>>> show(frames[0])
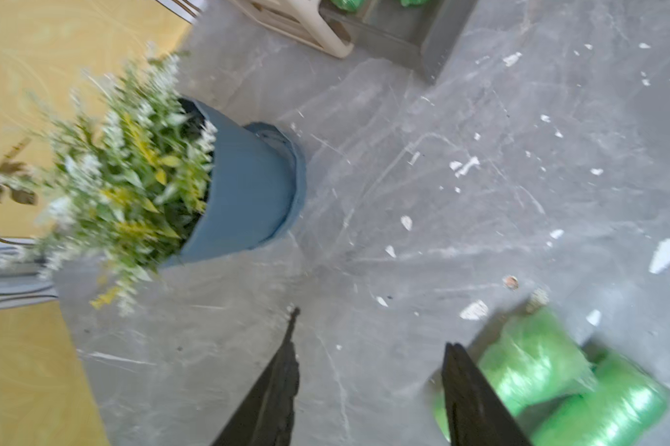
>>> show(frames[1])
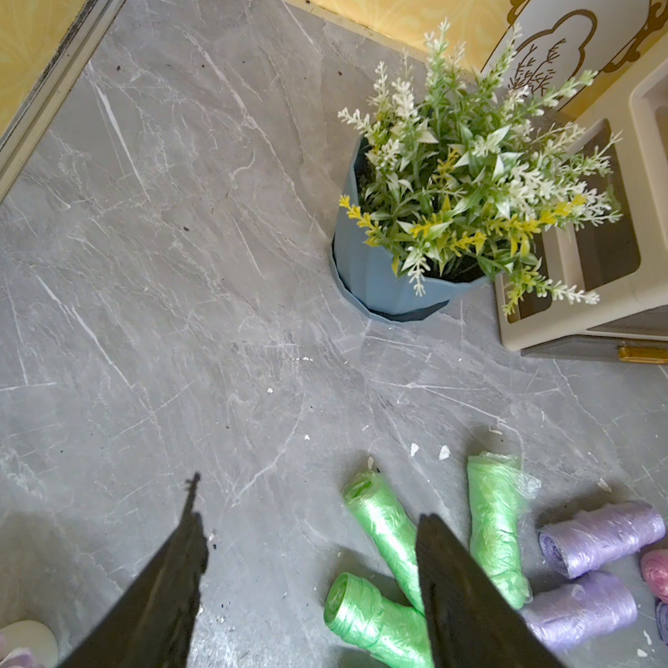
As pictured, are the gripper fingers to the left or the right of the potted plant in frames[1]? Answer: left
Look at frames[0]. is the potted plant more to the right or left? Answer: left
